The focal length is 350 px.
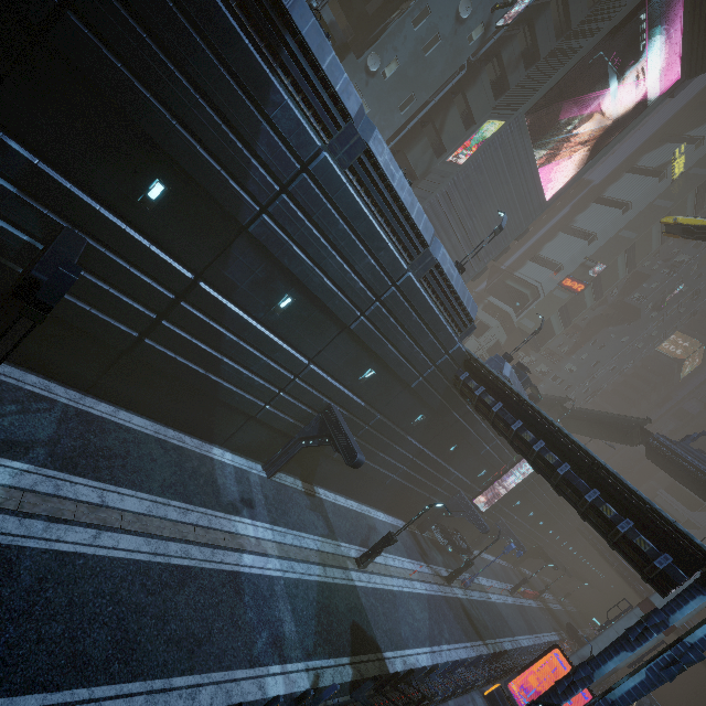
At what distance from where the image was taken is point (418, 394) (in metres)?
20.3

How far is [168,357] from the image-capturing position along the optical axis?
13.1 meters

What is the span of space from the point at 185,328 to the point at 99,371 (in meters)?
3.35

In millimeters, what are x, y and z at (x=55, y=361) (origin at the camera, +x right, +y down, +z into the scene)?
(-9922, 276, 11781)

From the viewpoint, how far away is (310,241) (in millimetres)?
12812

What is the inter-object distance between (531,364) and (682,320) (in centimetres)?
2624

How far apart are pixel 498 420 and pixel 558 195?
79.7ft

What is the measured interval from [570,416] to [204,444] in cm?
3818

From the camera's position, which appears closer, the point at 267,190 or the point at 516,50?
the point at 267,190

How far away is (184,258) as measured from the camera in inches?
459

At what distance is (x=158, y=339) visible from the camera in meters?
12.5

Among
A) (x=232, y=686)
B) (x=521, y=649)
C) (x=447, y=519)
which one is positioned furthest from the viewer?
(x=447, y=519)

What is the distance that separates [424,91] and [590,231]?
38751 mm

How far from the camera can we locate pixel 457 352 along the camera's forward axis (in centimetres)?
1962

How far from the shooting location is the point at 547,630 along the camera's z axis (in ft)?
129

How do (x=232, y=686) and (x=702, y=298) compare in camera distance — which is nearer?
(x=232, y=686)

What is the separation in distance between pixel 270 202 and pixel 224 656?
13668mm

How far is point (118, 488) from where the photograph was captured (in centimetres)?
1102

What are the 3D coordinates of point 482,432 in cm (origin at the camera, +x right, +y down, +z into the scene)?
(948, 585, 2583)

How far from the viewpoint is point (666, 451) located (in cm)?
3234

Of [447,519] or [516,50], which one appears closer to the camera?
[516,50]

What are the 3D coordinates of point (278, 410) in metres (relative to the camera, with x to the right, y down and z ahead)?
(-3.55, 2.76, 16.83)

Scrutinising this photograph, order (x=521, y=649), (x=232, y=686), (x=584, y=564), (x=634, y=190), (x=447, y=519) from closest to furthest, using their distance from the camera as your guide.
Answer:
(x=232, y=686), (x=521, y=649), (x=447, y=519), (x=634, y=190), (x=584, y=564)
